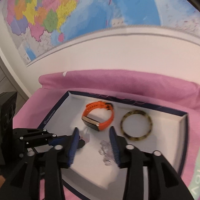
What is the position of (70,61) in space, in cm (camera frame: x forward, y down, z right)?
(30.7, -13.8, -10.3)

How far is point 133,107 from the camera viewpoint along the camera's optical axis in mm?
177

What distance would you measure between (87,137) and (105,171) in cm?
7.8

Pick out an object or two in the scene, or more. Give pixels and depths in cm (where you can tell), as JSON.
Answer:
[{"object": "orange watch", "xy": [99, 115], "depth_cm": 20.3}, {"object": "tortoiseshell bangle", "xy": [136, 124]}, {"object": "clear bead bracelet", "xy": [105, 151]}]

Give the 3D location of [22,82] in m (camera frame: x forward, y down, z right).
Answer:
(0.950, -0.264, -1.040)

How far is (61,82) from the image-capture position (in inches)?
14.90

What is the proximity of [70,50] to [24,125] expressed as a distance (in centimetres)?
31.5

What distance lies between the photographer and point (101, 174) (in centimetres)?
11.8

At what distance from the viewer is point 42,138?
13.0 cm

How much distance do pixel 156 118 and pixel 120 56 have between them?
164 mm

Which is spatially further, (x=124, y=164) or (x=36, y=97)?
(x=36, y=97)

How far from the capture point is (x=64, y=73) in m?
0.35

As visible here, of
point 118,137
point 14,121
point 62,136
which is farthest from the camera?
point 14,121

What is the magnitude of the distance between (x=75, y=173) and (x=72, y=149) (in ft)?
0.33

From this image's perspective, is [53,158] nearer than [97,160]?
Yes

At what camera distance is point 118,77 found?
0.773 ft

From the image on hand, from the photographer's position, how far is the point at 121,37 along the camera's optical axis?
0.573 ft

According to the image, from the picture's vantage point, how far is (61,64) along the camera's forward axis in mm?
341
